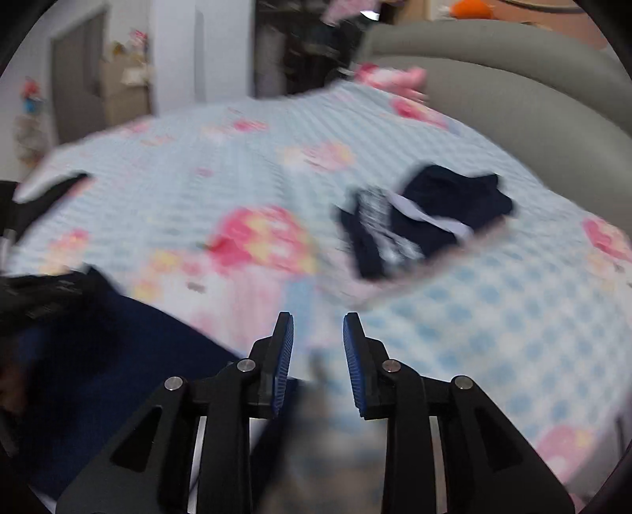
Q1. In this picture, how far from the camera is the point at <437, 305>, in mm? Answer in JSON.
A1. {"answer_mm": 177}

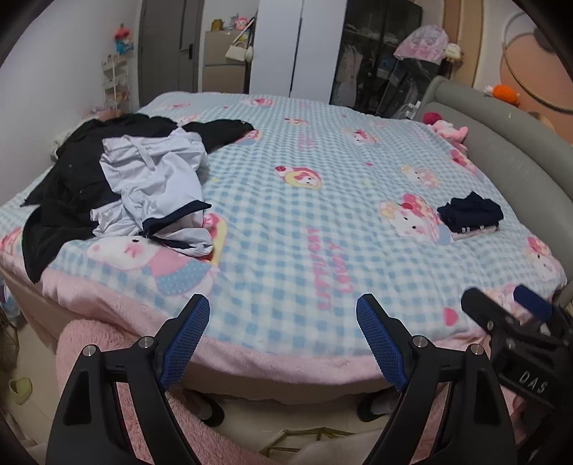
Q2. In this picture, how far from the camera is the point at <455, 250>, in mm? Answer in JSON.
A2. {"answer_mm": 407}

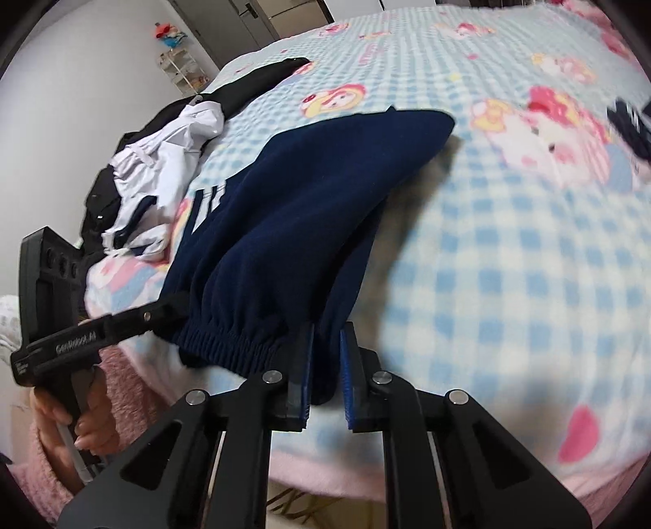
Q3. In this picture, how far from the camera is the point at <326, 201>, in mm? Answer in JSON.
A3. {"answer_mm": 155}

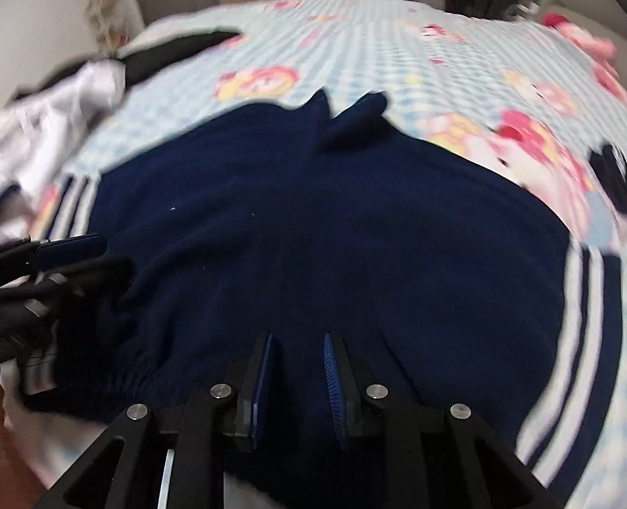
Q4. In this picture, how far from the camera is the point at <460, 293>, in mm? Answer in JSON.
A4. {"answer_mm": 133}

